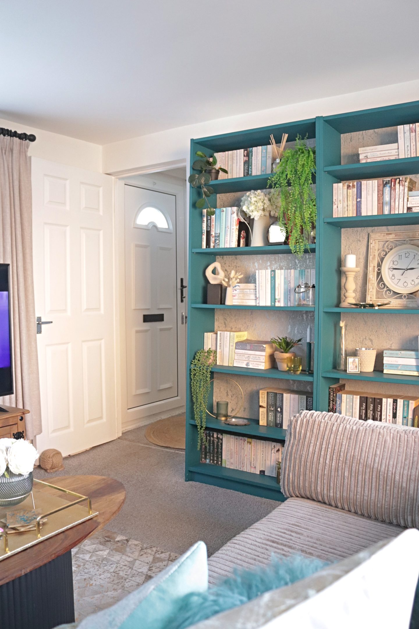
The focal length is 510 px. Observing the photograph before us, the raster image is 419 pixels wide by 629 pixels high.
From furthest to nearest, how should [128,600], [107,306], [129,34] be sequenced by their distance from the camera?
1. [107,306]
2. [129,34]
3. [128,600]

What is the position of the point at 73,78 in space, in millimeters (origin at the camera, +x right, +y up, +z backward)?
(-805, 1391, -3027)

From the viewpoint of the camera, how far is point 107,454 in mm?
4098

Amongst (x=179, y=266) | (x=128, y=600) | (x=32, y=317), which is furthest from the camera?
(x=179, y=266)

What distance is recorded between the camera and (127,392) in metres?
4.86

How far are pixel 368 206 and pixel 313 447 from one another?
156 centimetres

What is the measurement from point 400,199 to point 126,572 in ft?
7.76

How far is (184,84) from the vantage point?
311cm

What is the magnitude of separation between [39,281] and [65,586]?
2508 mm

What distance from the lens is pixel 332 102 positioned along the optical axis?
3.29 metres

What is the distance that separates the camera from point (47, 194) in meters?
3.86

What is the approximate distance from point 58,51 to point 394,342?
97.4 inches

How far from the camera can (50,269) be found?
390 centimetres

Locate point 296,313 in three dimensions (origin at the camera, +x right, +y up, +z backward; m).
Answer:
(0.59, 0.01, -3.44)

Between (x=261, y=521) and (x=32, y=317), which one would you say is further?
(x=32, y=317)

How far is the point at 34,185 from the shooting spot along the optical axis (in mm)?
3758

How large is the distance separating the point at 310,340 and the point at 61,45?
2.17 meters

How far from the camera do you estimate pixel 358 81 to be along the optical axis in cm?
306

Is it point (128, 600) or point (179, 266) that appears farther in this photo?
point (179, 266)

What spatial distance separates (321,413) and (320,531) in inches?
19.1

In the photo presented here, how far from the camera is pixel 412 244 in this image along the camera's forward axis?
2971mm

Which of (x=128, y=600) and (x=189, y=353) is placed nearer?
(x=128, y=600)

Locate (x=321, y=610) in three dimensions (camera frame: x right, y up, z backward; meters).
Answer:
(0.14, -0.37, -0.64)
